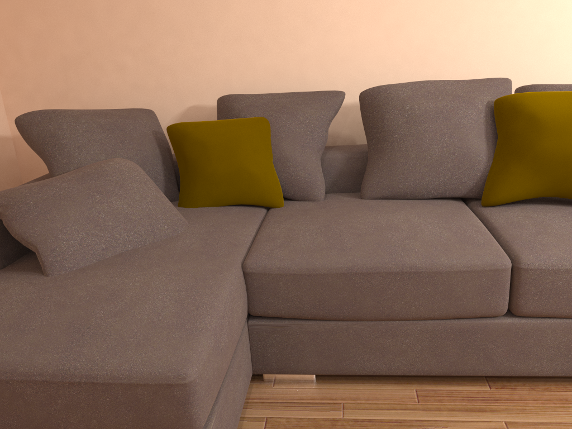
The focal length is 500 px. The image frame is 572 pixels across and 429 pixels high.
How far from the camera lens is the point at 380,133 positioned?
8.29 feet

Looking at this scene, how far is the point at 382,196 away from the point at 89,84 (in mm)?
2039

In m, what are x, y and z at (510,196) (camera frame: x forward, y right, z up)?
(2.24, 1.01, 0.08)

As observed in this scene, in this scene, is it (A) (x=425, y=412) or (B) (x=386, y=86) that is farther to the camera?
(B) (x=386, y=86)

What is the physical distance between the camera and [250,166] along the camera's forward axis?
2.51 m

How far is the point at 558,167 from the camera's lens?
2.12m

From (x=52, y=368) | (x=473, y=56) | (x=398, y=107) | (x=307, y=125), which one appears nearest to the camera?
(x=52, y=368)

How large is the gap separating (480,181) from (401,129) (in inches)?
17.8

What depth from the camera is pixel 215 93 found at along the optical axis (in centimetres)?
313

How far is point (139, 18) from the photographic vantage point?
3.04 meters

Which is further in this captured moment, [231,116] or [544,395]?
[231,116]

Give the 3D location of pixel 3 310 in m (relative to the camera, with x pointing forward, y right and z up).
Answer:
(1.59, -0.91, -0.31)

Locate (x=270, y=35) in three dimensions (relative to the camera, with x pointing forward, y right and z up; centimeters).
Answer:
(299, -10, 108)

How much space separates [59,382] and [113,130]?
5.06ft

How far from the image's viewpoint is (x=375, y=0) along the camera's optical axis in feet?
9.40

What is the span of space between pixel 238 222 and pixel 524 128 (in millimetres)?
1364

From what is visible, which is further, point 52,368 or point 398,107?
point 398,107

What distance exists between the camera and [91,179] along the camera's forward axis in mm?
2101

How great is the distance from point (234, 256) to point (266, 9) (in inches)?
67.2

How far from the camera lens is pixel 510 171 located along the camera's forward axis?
2242mm

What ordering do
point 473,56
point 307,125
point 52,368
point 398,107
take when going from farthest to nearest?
1. point 473,56
2. point 307,125
3. point 398,107
4. point 52,368

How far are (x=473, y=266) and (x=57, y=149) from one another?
195 cm

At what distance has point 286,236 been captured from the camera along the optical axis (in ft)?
6.89
